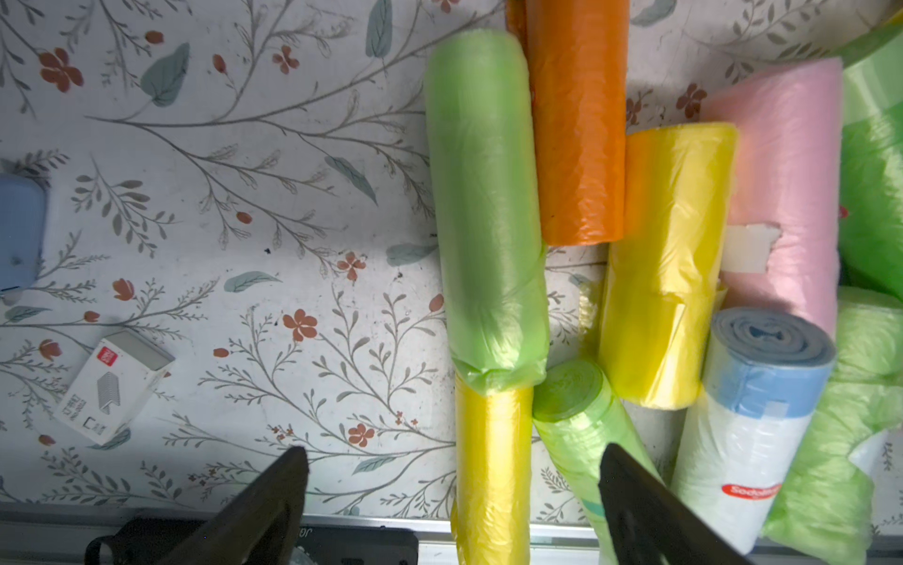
[request] Copying the photo's arrangement of the pink roll at (785,107) and the light green roll at (474,83) onto a shelf, which side would the pink roll at (785,107) occupy, right or left?
(a) right
(b) left
[reply] (a) right
[request] In the image, which direction should the pink roll at (785,107) be nudged to increase its distance from the light green roll at (474,83), left or right?
(a) right
(b) left
[reply] (a) right
